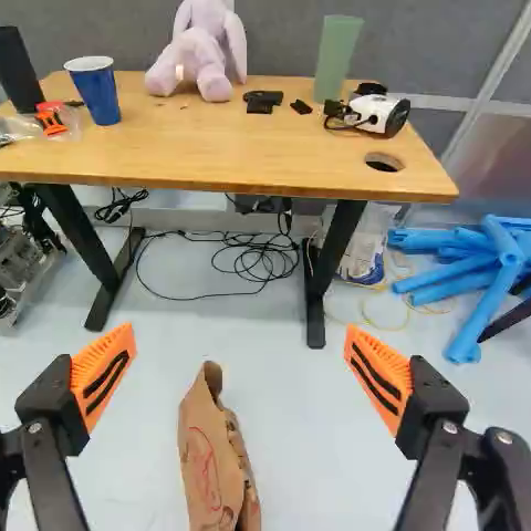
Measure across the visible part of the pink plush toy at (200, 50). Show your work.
Actual size ≈ 22.8 cm
Edge pixels: (163, 50), (246, 50)
Size in pixels = 246 - 163 = 83 px
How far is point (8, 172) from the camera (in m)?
0.513
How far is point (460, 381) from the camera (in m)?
0.956
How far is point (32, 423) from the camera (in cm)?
10.3
